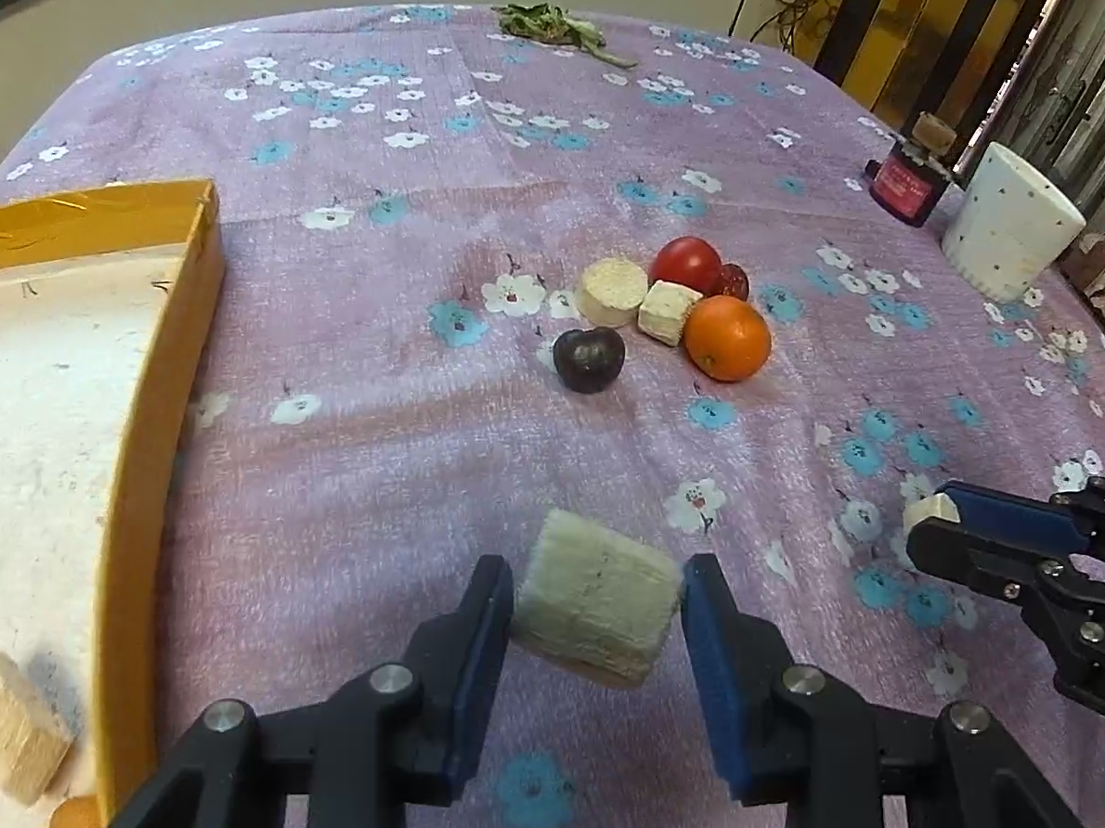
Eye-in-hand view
Q: Does a 4.3 centimetres opening suffice to grasp the dark round fruit at (590, 358) across its width?
A: Yes.
Q: Next: the dark round fruit at (590, 358) or the purple flowered cloth, which is closer to the camera?
A: The dark round fruit.
